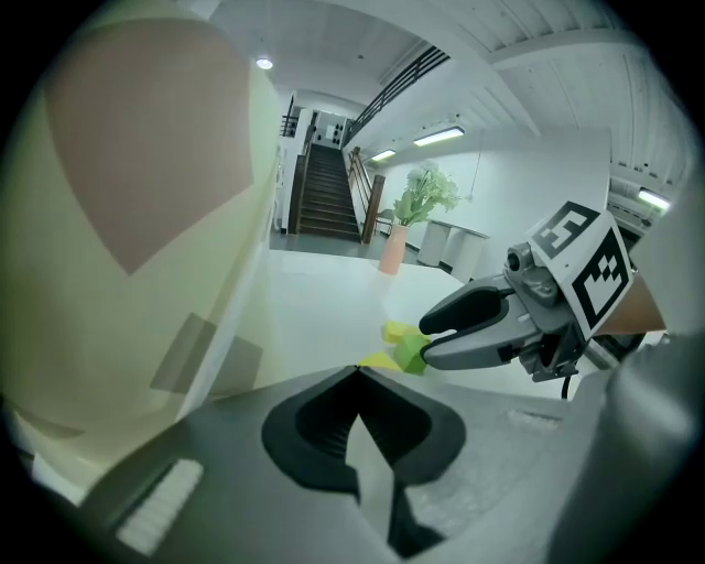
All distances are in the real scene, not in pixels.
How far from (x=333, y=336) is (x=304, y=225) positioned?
9.510ft

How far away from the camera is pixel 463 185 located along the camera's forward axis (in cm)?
219.4

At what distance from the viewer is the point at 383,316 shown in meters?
0.255

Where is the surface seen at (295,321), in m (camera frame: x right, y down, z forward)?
(-0.075, 0.047, 0.205)

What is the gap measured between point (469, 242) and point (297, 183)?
8.536ft

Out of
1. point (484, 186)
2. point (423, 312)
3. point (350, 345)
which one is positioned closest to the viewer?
point (350, 345)

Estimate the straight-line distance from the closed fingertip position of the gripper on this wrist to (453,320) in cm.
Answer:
12.1

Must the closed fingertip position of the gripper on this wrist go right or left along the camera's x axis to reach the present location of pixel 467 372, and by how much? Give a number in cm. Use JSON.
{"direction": "right", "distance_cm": 13.5}

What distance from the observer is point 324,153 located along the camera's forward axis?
4.008m

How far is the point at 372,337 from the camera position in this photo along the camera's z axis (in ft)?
0.680

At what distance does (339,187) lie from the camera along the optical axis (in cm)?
351.4

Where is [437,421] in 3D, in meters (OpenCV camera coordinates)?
(0.031, 0.050, 0.047)

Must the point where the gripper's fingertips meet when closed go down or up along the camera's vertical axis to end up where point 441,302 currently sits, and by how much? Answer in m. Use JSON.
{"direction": "up", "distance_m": 0.033}

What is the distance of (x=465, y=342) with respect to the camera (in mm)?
116

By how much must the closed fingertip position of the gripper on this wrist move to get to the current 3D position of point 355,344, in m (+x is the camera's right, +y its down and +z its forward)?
(-0.006, 0.017, 0.081)

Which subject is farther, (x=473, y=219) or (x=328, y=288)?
(x=473, y=219)

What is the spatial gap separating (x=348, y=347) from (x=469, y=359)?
123 mm

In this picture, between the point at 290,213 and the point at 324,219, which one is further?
the point at 324,219

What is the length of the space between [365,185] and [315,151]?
7.252ft

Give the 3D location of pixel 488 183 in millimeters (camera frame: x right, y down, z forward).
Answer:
(1976, -1495, 1814)

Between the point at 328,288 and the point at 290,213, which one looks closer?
the point at 328,288

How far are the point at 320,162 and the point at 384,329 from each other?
4.902m

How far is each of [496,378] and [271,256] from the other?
1.600 ft

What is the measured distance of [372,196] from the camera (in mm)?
2650

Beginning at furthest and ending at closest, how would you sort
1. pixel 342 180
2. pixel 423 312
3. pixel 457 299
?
1. pixel 342 180
2. pixel 423 312
3. pixel 457 299

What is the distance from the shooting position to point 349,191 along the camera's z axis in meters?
3.575

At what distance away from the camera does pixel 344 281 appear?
336 millimetres
